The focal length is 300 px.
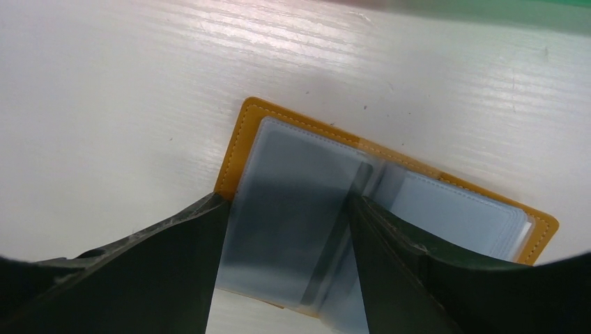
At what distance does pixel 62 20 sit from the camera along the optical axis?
13.9 centimetres

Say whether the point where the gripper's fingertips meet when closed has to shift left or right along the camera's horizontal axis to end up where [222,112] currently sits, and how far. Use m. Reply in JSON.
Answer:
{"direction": "left", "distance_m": 0.032}

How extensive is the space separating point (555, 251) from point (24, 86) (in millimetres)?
286

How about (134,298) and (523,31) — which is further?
(523,31)

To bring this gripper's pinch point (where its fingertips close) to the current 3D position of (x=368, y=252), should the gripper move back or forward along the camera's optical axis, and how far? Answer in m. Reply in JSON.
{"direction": "back", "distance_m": 0.032}

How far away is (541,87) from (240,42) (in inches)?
5.54

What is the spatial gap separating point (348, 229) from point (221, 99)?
0.299ft

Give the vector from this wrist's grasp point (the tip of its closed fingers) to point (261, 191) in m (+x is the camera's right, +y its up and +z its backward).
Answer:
(-0.014, 0.006, -0.002)

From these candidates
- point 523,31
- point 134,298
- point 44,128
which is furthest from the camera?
point 44,128

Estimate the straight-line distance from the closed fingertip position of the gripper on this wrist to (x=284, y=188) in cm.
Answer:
0.7

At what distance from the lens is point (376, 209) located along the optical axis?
120mm

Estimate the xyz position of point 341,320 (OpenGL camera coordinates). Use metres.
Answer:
(0.027, -0.086, -0.165)

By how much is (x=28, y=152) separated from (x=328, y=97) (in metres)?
0.159

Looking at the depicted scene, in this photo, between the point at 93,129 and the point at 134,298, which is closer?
the point at 134,298

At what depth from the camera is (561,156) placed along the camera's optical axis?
0.477 feet

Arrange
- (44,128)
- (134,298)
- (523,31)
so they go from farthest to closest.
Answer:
(44,128)
(523,31)
(134,298)

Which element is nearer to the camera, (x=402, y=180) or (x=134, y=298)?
(x=134, y=298)

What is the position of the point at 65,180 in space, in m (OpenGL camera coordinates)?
(-0.122, -0.008, -0.160)

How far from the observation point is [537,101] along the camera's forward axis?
14.0 cm

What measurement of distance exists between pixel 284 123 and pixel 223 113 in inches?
1.20

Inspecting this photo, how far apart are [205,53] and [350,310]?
5.97 inches

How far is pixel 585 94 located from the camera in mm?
138

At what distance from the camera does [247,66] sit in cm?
14.1

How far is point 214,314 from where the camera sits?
6.98 inches

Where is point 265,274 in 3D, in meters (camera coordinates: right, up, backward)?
(-0.015, -0.059, -0.162)

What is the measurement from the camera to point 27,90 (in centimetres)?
14.8

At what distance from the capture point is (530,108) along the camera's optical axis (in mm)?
141
